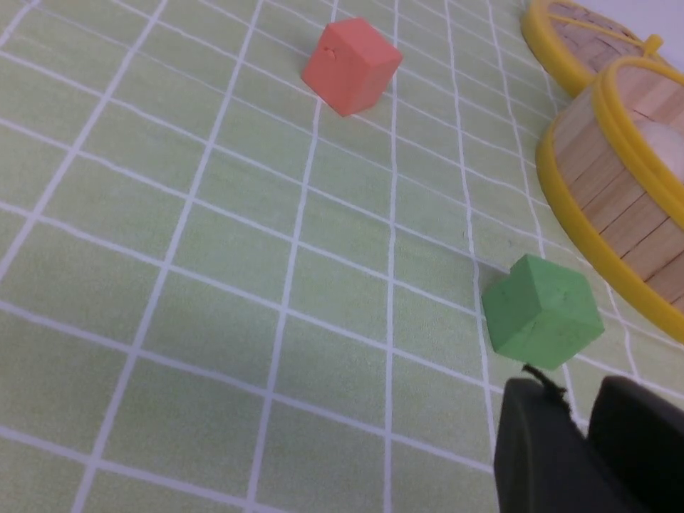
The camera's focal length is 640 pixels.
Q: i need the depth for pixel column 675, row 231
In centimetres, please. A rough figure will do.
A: Roughly 35 centimetres from the viewpoint.
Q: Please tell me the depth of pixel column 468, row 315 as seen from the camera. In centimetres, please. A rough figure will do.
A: Roughly 30 centimetres from the viewpoint.
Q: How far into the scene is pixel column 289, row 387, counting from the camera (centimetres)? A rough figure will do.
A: 23 centimetres.
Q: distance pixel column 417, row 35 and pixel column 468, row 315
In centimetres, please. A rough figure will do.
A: Looks like 26 centimetres.
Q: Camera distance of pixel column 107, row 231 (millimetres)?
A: Close to 232 millimetres.
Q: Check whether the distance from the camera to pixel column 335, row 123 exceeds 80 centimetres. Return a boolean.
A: false
